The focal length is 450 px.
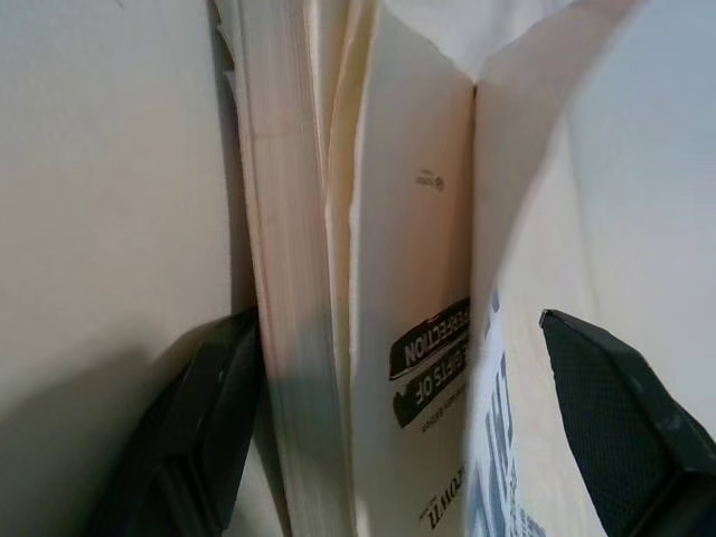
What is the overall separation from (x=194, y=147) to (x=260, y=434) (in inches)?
2.27

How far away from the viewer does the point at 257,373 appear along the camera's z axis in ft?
0.296

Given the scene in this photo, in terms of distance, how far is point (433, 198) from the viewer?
11.7cm

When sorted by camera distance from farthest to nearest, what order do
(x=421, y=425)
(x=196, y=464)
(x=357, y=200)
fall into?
(x=421, y=425)
(x=357, y=200)
(x=196, y=464)

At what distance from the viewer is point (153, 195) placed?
0.259ft

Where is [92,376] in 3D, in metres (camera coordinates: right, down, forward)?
(-0.042, 0.018, 0.071)

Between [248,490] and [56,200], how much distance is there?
0.210ft

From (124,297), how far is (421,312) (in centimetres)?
6.5

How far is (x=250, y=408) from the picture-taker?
0.087 m

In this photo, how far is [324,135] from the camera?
82mm

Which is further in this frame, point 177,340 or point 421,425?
point 421,425

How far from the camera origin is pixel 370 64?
91 millimetres

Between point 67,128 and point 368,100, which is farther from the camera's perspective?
point 368,100

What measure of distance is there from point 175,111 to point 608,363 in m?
0.089

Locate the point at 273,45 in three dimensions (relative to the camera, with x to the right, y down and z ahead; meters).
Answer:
(-0.015, -0.038, 0.080)

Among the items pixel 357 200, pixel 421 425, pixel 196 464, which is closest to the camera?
pixel 196 464

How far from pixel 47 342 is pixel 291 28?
64 millimetres

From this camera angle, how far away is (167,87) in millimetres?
80

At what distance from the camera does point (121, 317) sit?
0.241 ft

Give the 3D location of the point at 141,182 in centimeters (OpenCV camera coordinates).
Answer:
(-3.7, -1.3, 7.7)

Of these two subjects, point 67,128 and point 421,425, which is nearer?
point 67,128

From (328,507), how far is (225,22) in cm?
9.5

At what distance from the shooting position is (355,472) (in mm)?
89
